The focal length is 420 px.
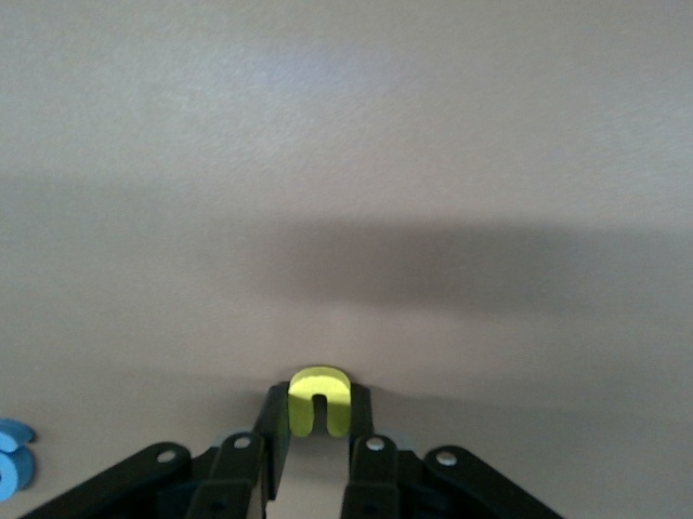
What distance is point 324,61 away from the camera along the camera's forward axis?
0.451 ft

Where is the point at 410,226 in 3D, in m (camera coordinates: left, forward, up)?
(-0.021, 0.146, 0.012)

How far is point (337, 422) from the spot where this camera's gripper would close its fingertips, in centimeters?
1.6

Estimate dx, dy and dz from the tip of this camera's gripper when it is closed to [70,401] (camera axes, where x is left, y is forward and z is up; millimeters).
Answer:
(100, 2, 4)

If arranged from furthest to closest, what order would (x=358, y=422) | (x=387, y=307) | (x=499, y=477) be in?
(x=387, y=307) → (x=358, y=422) → (x=499, y=477)

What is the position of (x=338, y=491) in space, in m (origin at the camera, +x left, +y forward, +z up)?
(0.004, 0.168, -0.093)

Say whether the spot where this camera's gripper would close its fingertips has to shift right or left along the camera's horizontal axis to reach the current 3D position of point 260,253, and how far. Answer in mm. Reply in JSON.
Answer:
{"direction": "left", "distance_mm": 21}

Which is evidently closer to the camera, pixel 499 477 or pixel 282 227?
pixel 499 477

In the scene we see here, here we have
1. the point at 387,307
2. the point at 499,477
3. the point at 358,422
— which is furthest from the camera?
the point at 387,307

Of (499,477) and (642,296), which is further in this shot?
(642,296)

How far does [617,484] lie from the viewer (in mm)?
162

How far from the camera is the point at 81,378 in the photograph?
0.16 m

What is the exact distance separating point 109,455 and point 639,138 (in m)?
0.23

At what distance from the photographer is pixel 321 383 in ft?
0.49

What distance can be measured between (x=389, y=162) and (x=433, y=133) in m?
0.02

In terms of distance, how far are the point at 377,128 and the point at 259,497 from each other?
0.376ft

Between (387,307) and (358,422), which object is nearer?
(358,422)

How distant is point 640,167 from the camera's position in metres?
0.14

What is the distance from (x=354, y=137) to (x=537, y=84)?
0.06m

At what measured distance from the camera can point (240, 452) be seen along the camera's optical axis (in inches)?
4.47

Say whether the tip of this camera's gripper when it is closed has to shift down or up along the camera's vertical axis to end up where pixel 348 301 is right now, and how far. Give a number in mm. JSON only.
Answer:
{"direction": "up", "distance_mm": 45}

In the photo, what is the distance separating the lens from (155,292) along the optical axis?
155mm

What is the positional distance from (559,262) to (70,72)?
18.1cm

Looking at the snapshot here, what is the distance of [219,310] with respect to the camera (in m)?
0.16

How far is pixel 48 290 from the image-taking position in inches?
6.17

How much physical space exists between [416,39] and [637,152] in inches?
3.25

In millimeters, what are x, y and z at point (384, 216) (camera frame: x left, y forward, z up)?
(-12, 146, 15)
